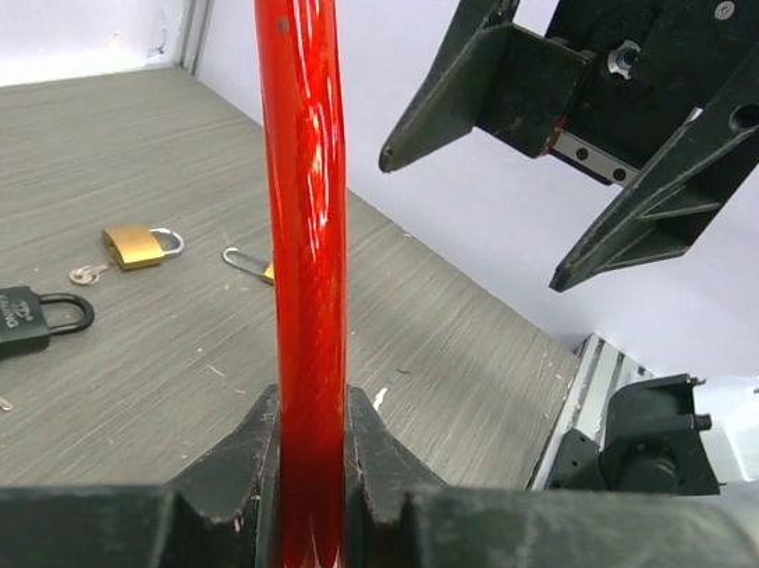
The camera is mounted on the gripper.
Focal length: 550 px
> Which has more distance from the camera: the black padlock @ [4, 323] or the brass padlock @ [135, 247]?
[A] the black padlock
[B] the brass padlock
[B]
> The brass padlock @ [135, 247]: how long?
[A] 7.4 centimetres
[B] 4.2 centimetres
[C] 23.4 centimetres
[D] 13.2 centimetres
[A]
